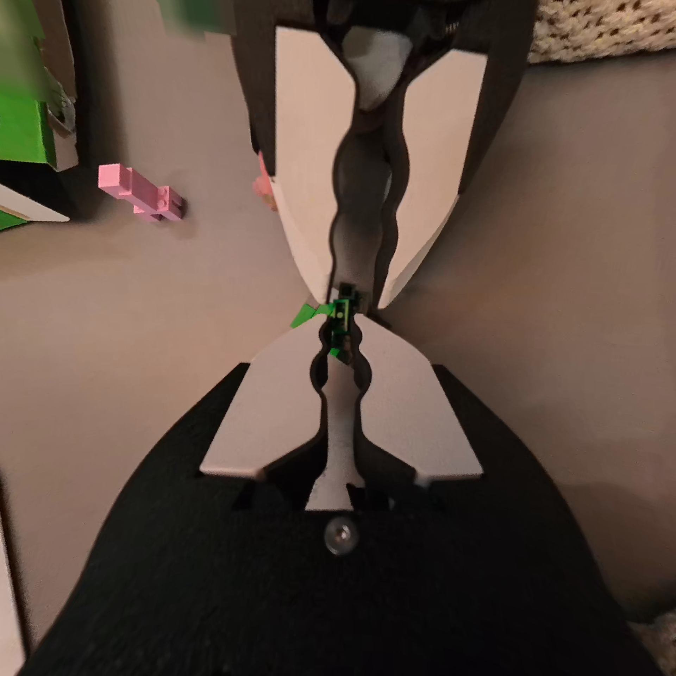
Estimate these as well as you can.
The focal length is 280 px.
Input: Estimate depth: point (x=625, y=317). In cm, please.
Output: Around 15.6 cm
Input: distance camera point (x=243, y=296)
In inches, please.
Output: Around 7.2 in
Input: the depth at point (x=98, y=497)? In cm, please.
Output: Around 18.6 cm
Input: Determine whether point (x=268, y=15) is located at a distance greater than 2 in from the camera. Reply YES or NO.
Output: YES
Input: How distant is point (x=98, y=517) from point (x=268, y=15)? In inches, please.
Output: Around 10.7 in
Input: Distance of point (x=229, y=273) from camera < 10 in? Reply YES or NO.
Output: YES
